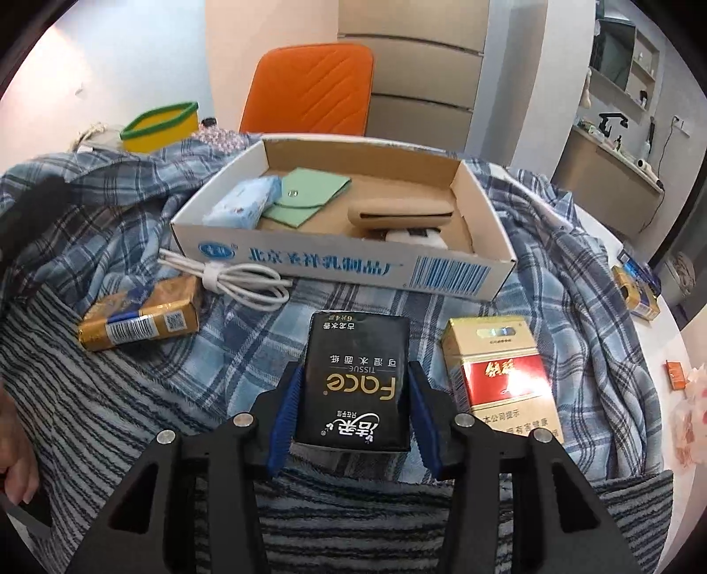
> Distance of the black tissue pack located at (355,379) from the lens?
10.8 cm
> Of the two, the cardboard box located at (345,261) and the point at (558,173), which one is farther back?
The point at (558,173)
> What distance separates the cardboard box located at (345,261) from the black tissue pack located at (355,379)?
8.2 cm
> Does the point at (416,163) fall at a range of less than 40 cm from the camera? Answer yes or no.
Yes
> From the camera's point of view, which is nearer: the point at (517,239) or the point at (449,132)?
The point at (517,239)
